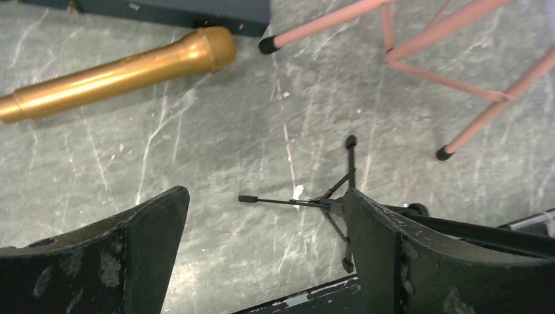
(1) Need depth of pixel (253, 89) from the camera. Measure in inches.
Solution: 14.1
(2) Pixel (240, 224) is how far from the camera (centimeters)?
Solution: 34.2
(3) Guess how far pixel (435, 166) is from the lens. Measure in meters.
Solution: 0.446
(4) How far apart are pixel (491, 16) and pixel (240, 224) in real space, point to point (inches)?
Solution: 22.7
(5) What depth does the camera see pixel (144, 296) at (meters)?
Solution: 0.100
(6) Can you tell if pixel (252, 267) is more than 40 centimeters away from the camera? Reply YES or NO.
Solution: NO
